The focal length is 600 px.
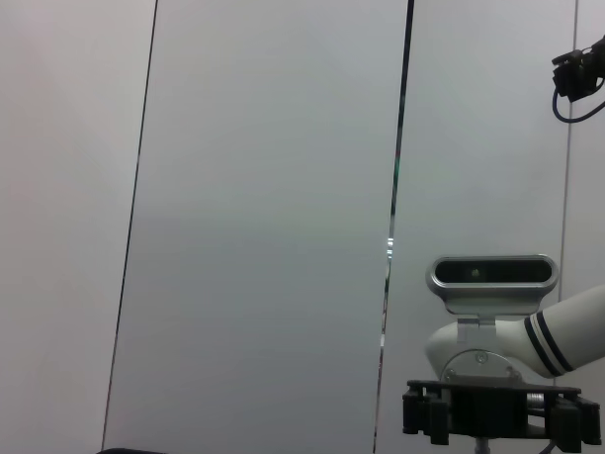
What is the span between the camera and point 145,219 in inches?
34.96

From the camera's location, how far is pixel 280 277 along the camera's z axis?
2.849ft

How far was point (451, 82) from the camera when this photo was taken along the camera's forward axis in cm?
87.6

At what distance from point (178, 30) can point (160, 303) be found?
405mm

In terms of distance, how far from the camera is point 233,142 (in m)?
0.89

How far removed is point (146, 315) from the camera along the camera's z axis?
0.88m

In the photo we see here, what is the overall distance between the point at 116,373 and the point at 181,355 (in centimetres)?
9.8

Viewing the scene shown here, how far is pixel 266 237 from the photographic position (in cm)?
87.3

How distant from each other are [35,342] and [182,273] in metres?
0.23

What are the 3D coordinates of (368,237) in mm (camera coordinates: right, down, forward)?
(94, 16, 863)

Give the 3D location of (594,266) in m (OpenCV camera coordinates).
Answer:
(0.419, 0.057, 0.875)

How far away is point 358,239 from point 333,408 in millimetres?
241

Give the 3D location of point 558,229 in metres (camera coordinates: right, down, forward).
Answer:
(0.361, 0.004, 0.860)

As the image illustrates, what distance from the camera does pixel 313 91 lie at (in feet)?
2.89

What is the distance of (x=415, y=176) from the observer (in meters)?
0.87

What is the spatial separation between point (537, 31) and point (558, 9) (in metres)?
0.04

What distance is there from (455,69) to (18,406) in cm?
71.8

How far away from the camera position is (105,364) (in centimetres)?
86.4
